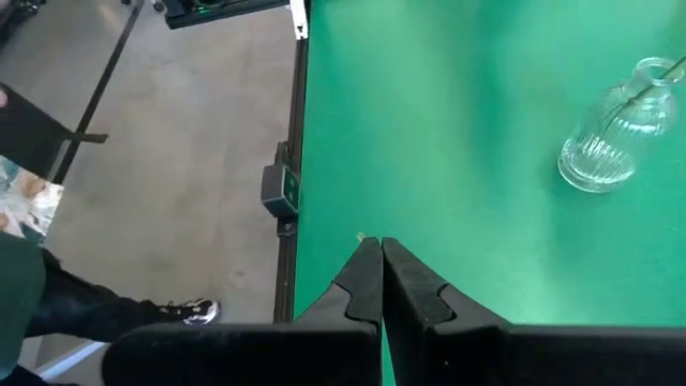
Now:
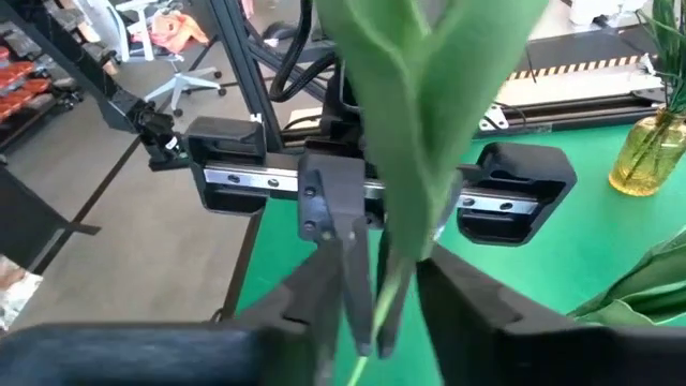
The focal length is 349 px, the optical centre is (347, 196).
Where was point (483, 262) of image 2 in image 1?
[561, 69]
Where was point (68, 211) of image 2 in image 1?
[69, 122]
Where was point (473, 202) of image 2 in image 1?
out of view
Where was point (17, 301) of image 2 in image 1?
[46, 210]
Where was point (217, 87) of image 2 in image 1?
out of view
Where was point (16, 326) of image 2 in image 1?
[54, 231]
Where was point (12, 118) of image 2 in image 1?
out of view
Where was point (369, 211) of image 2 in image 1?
out of view
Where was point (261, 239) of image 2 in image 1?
[313, 76]
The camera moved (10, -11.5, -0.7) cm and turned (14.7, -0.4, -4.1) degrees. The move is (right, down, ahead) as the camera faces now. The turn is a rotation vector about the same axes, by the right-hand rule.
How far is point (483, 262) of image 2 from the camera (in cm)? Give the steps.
Match in image 1: (561, 69)
Lens distortion: small
With the camera's turn undone = (561, 69) rotated by (-14.7, 0.4, 4.1) degrees = (558, 178)
Shift in y = 178 − 262 = -84 px
Pixels from centre = 178 − 196 = -18 px
Depth = (focal length × move down − pixels from centre × move ahead) / shift = (349 × (-11.5) − (-18) × (-0.7)) / (-84) = (-4013.5 − 12.6) / (-84) = -4026.1 / (-84) = 47.9 cm
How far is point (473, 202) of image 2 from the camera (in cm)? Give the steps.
Match in image 1: out of view, so can't triangulate
Depth by eye ≈ 18.3 cm
